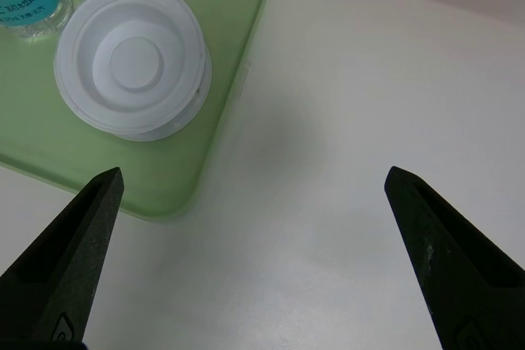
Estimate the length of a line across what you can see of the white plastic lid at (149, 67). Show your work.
Physical size ≈ 10.4 cm
Edge pixels: (54, 67), (203, 67)
Apparent size = 203 - 54 = 149 px
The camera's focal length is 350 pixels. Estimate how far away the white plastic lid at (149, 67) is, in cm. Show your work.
Distance from the camera = focal length · physical size / apparent size = 350 · 10.4 / 149 = 24.4 cm
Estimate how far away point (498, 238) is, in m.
0.246
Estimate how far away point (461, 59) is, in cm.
25.1
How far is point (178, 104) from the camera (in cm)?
23.1
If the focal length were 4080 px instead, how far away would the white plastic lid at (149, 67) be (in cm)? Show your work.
Distance from the camera = focal length · physical size / apparent size = 4080 · 10.4 / 149 = 284.8 cm
